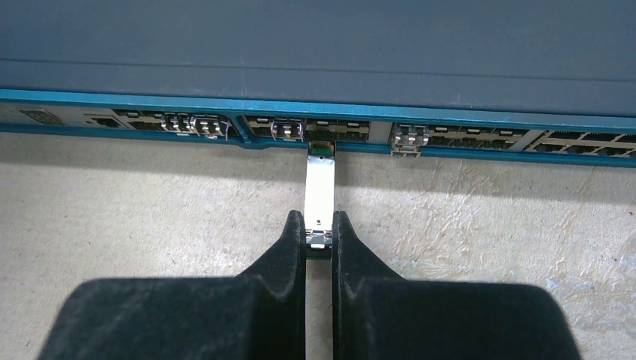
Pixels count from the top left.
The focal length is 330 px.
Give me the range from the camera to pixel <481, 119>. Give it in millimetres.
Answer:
Roughly 129 mm.
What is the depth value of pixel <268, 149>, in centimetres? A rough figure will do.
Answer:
18 cm.
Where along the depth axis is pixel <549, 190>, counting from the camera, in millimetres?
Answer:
I'd estimate 160 mm.
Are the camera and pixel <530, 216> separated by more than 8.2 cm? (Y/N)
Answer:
Y
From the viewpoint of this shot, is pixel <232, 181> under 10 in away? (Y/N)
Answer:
Y
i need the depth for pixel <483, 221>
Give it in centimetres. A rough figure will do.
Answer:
About 16 cm.
